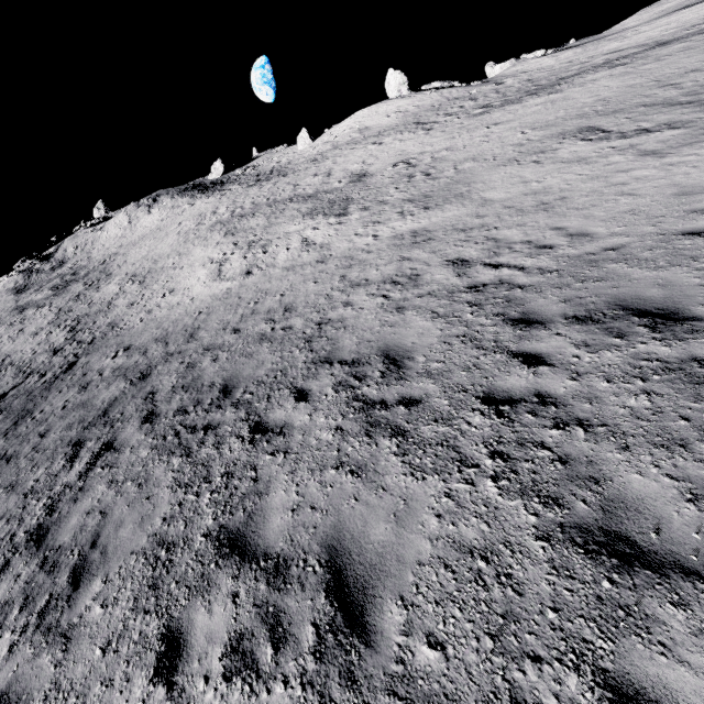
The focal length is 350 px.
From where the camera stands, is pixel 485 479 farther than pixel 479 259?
No

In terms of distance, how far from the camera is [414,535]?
375 cm

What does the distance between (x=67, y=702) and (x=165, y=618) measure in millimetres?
1035

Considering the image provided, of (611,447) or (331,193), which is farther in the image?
(331,193)

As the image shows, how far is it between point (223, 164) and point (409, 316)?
59.9 m

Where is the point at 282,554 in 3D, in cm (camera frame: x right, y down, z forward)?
(-82, 237, 411)

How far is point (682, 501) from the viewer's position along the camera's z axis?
314cm

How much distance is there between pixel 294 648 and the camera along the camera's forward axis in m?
3.25

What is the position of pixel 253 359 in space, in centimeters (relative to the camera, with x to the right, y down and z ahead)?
(-260, 19, 930)

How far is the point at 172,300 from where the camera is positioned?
18422mm

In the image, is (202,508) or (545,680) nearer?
(545,680)

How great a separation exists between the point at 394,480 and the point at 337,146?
4265cm

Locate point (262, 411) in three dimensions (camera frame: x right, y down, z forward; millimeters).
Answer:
(-1765, 1180, 6930)

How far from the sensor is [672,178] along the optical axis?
9.02m

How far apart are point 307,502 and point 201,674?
189 centimetres

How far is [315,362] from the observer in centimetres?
793

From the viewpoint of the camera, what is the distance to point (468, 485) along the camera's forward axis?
402 centimetres

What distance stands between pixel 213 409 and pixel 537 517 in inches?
253

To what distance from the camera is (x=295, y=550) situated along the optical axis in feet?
13.4

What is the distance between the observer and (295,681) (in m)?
3.04

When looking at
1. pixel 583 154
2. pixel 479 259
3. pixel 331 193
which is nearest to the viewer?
pixel 479 259

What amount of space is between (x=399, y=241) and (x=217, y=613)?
12.1m

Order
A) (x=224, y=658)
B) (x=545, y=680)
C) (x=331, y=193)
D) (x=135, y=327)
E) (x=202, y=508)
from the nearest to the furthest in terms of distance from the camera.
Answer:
1. (x=545, y=680)
2. (x=224, y=658)
3. (x=202, y=508)
4. (x=135, y=327)
5. (x=331, y=193)
